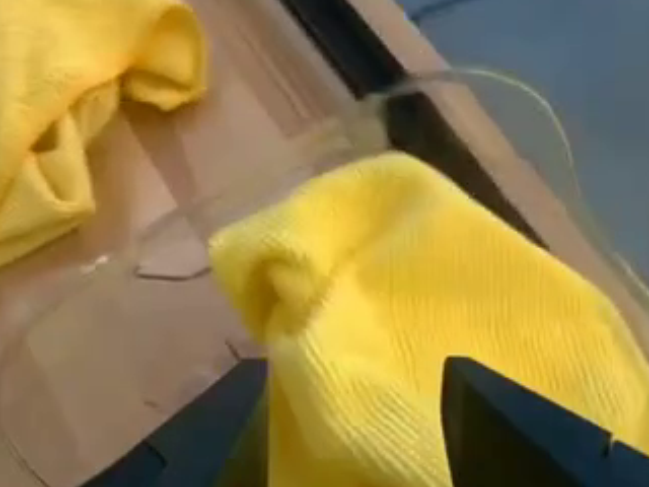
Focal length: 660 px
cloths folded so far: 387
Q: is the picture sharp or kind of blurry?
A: kind of blurry
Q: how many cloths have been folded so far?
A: 387 cloths
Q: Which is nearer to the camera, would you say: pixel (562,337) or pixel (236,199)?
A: pixel (562,337)
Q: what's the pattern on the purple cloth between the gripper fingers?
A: the cloth there is actually yellow, with a ribbed texture.
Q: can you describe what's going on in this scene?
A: a ribbed yellow cloth sits at the dark gripper fingers, with another yellow cloth crumpled at the upper left. under them is a brownish surface with some clear, see-through material on it. there's a dark strip and a tan edge along one side, with a blue-grey area beyond.
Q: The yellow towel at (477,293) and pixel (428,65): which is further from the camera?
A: pixel (428,65)
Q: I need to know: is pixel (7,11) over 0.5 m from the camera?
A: no
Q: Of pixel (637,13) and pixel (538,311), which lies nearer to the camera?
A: pixel (538,311)
